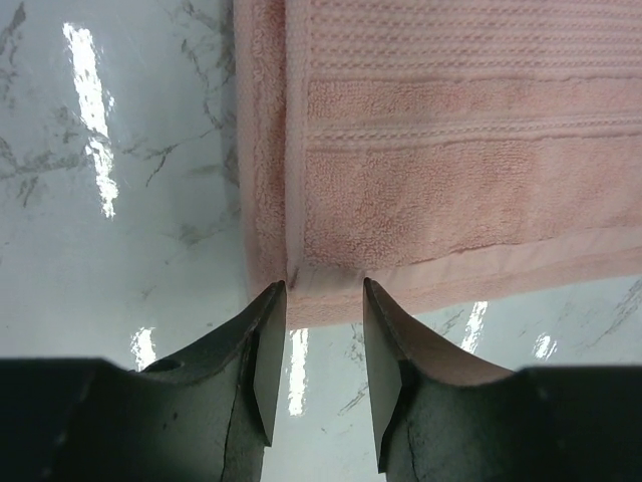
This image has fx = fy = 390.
Q: Tell me the distance from the viewpoint to the point at (173, 340).
A: 15.7 centimetres
Q: From this vantage point, how far off is the point at (602, 170)?
A: 17.0 centimetres
Q: Estimate the distance that separates the point at (602, 170) and the point at (192, 52).
A: 17.1 centimetres
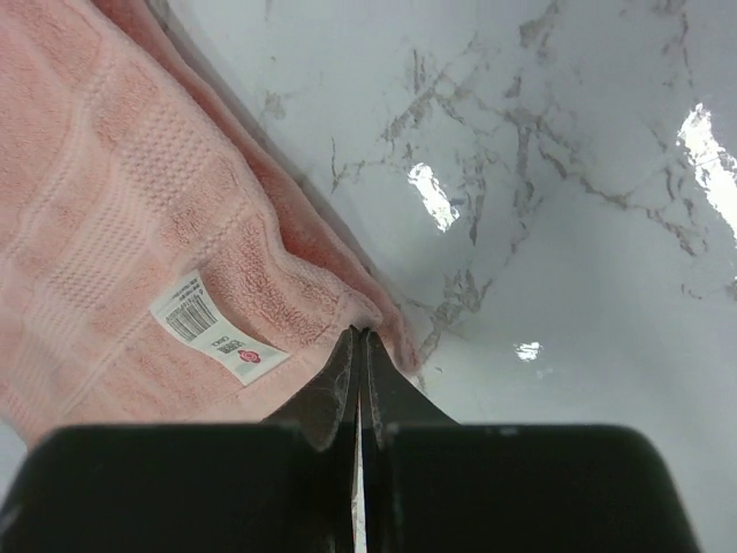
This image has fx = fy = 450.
Q: Tell me the distance from the viewpoint to the point at (591, 191).
A: 11.1 centimetres
Q: From this vantage point, how far off is the point at (151, 354)?
A: 21.3 centimetres
Q: Estimate the distance that separates the point at (101, 75) and the point at (396, 371).
A: 14.3 centimetres
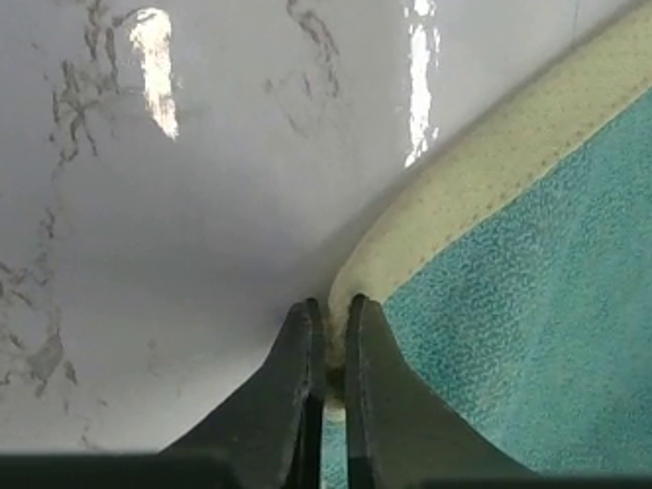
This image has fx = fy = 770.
Q: Tell me the distance from the viewpoint to the point at (201, 107).
A: 12.5 centimetres
Q: From this vantage point, how far off is the point at (215, 317)?
A: 14.3 centimetres
Q: Estimate the distance that separates the point at (201, 107) and the point at (134, 342).
A: 4.4 centimetres
